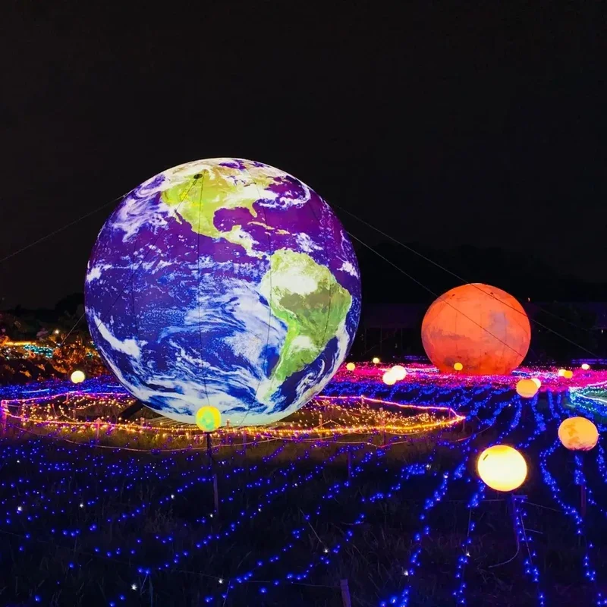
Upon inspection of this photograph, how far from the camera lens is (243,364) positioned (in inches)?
320

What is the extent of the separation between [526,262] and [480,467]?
195 ft

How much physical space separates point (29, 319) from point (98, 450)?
1758 centimetres

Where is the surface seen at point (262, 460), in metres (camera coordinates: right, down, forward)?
(-0.49, 1.89, 8.83)

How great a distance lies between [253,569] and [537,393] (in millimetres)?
11575

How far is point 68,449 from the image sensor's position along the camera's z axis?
949 cm

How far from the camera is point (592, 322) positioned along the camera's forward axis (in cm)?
3288

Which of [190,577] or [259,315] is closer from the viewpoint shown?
[190,577]

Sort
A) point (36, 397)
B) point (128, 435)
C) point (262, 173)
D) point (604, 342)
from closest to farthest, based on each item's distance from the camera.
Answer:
point (262, 173) → point (128, 435) → point (36, 397) → point (604, 342)

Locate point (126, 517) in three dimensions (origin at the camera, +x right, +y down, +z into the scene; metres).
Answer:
(-1.60, 1.93, 6.59)

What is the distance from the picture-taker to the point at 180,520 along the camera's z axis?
260 inches

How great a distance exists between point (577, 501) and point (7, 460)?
21.5 ft

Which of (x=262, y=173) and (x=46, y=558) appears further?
(x=262, y=173)

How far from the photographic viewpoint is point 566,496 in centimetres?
746

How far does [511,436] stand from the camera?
1071cm

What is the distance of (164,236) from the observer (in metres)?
8.17

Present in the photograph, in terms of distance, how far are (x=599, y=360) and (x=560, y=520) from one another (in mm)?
26504

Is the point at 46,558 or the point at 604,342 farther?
the point at 604,342

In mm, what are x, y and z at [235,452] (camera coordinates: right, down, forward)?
(-850, 1865, 9156)

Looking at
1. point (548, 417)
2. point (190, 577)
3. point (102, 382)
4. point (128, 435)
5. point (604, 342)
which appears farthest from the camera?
point (604, 342)

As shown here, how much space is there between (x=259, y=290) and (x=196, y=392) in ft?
4.59

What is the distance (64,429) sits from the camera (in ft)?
35.5

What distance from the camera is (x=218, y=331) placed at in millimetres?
7992
